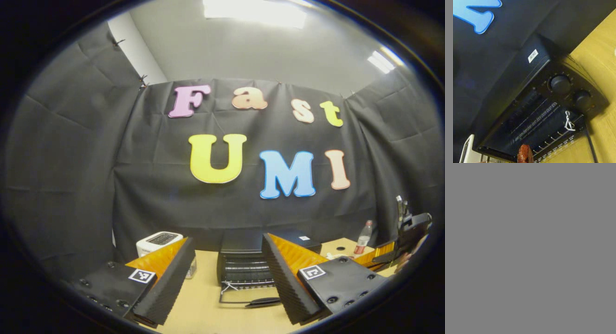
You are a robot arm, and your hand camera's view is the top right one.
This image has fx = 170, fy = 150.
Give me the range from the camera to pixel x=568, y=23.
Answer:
Approximately 594mm.
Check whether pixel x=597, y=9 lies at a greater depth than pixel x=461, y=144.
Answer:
No.
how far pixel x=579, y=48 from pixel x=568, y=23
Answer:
Approximately 115mm.
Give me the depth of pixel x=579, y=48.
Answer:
Approximately 613mm.
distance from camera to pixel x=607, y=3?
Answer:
Approximately 539mm.
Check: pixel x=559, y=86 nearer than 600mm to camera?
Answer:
Yes.
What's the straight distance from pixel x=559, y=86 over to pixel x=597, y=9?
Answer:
Approximately 470mm.
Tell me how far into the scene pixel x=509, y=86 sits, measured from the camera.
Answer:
Approximately 382mm.
